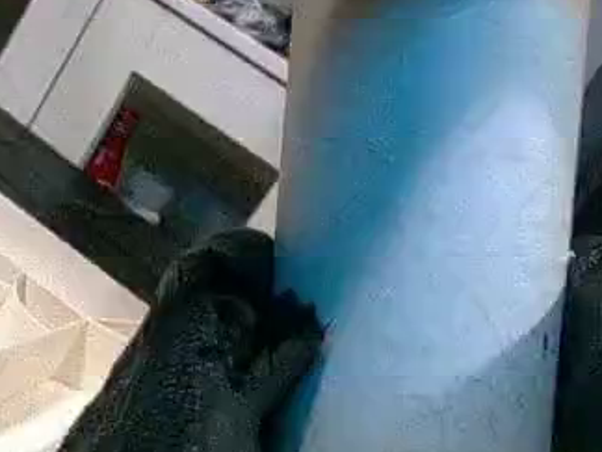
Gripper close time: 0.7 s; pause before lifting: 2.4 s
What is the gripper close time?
0.7 s
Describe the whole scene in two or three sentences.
A large object with a blue and white surface fills much of the view, with a dark gripper part beside it. Behind it is a white unit with a square opening that has a red item and a whitish item inside. A pale container split into compartments is at the lower left.
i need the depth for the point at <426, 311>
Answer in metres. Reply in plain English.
Seen from the camera, the point at <426, 311> lies at a depth of 0.085 m.
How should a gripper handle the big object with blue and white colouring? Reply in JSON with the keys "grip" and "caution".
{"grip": "hold it gently but firmly by its sides", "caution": "move slowly and keep it clear of the things around it"}
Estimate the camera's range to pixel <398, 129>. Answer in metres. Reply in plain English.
Pixel <398, 129> is at a depth of 0.086 m.
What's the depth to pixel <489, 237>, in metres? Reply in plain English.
In camera coordinates, pixel <489, 237> has a depth of 0.085 m.
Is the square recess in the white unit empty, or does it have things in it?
It has things in it
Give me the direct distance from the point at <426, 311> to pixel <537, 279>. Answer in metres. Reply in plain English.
The segment joining the point at <426, 311> and pixel <537, 279> has a length of 0.015 m.
